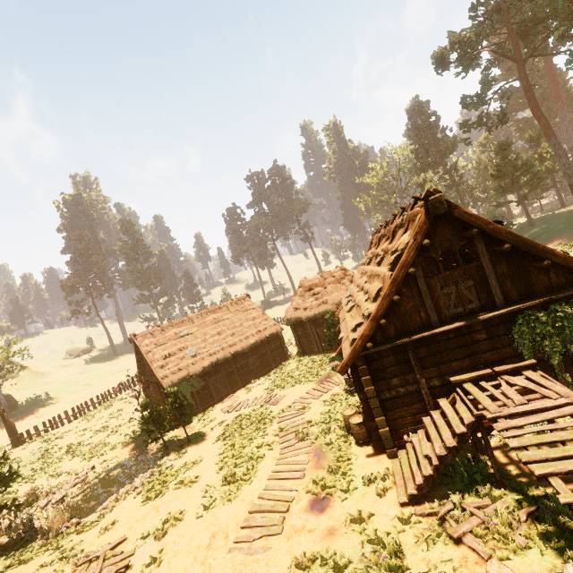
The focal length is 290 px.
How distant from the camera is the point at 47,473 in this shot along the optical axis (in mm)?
21266

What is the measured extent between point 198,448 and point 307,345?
12.4 metres

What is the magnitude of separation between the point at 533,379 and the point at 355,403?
7973 millimetres

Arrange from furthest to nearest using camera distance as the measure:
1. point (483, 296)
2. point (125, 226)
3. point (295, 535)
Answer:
1. point (125, 226)
2. point (483, 296)
3. point (295, 535)

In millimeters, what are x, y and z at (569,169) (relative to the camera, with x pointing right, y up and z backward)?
(26998, 11132, -27297)

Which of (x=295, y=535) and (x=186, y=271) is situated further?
(x=186, y=271)

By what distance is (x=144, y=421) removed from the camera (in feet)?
59.5

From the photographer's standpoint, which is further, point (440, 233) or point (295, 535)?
point (440, 233)

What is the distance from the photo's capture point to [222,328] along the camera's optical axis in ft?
91.5

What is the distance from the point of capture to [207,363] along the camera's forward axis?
24203mm

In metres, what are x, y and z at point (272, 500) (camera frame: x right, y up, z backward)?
(-0.47, -7.31, -9.77)

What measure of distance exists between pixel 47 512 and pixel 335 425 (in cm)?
1789

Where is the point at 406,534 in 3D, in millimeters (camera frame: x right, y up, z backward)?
(2909, -6003, -6922)

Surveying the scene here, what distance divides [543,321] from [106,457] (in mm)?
27370

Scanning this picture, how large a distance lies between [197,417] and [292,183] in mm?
69197

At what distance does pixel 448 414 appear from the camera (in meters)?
8.08

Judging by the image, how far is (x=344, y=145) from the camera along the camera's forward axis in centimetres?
7881

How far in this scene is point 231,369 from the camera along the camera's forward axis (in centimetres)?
2597

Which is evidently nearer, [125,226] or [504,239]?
[504,239]

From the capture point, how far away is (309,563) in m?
6.81

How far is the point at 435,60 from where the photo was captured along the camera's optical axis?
100 feet

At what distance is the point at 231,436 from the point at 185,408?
3.77m

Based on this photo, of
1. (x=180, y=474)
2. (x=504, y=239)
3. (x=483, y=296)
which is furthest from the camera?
(x=180, y=474)
